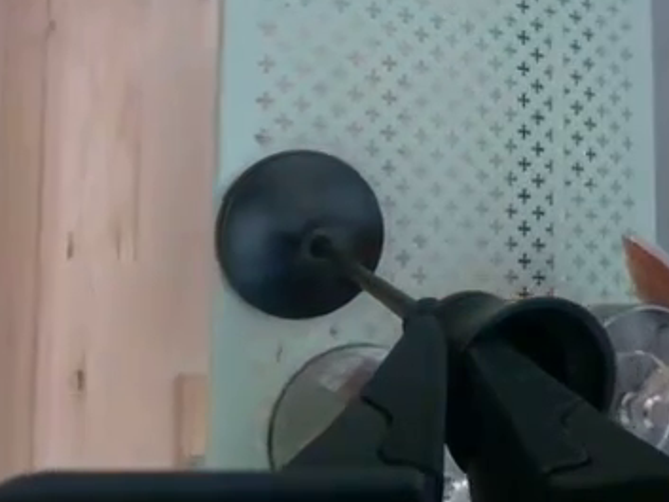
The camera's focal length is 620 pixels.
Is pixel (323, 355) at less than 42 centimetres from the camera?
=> yep
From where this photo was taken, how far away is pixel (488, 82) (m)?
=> 0.289 metres
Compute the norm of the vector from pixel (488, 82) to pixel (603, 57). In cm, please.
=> 7.2 centimetres
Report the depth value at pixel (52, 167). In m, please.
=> 0.374 metres
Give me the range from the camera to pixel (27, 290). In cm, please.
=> 36.8 centimetres
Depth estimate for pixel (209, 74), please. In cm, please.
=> 40.0 centimetres
